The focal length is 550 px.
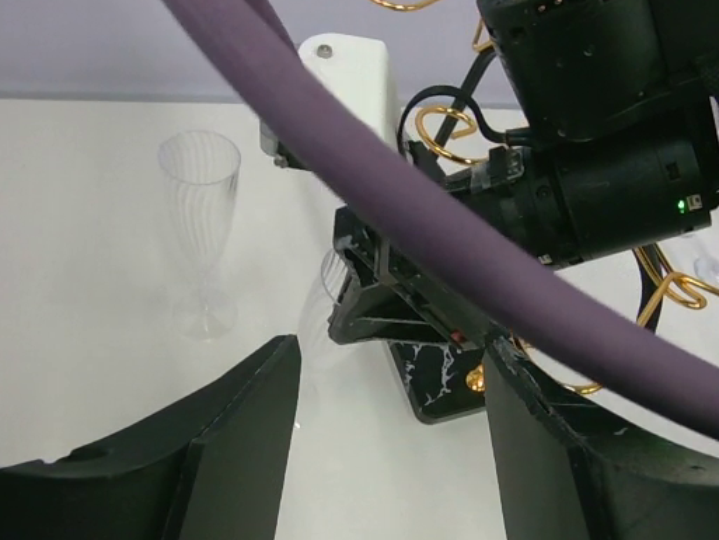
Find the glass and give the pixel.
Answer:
(328, 279)

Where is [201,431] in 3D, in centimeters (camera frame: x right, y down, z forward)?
(-2.4, 2.5, 8.5)

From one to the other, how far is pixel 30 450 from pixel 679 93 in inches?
19.36

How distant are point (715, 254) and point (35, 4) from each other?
0.91m

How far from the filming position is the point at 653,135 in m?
0.19

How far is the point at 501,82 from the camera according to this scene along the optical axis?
85.4 centimetres

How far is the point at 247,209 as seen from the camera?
62.8 cm

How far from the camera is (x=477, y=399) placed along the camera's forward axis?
1.719 ft

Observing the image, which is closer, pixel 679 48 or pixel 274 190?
pixel 679 48

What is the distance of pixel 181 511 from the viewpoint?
0.230ft

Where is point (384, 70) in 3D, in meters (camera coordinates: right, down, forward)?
(0.010, -0.076, 0.209)

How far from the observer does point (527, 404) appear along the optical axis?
9.8cm

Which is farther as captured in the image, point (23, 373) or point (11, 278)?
point (11, 278)

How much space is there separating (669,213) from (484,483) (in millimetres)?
366

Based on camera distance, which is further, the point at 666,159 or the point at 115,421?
the point at 115,421

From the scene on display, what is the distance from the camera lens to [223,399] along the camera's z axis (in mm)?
100

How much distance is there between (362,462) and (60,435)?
0.817 ft

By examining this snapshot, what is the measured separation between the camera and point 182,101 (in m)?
0.72
